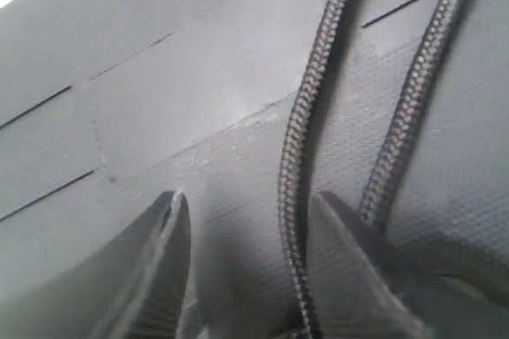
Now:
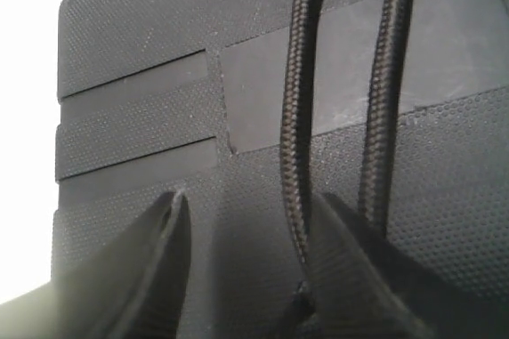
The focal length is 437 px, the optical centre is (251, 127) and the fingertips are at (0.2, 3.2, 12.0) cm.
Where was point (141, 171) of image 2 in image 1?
[26, 220]
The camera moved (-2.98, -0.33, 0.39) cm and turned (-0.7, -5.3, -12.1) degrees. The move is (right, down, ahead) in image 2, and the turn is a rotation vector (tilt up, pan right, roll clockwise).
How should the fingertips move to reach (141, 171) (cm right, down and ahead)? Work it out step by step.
In image 1: (26, 220)
Lens distortion: small
With the camera's turn undone = (26, 220) rotated by (0.7, 5.3, 12.1) degrees = (62, 168)
Shift in x = 62 - 141 = -79 px
Pixels from centre = 62 - 251 = -189 px
Depth = (focal length * move right - pixels from centre * move ahead) / shift = (437 * (-2.98) - (-189) * 0.39) / (-79) = (-1302.26 - (-73.71)) / (-79) = -1228.55 / (-79) = 15.6 cm
Right of the camera = (x - centre x) * depth / focal length = (141 - 251) * 15.6 / 437 = -3.9 cm
Down from the camera = (y - centre y) * depth / focal length = (171 - 127) * 15.6 / 437 = 1.6 cm
Offset = (right, down, depth) - fingertips = (-3.9, 1.6, 15.6) - (0.2, 3.2, 12.0) = (-4.1, -1.6, 3.6) cm
Between the fingers? no
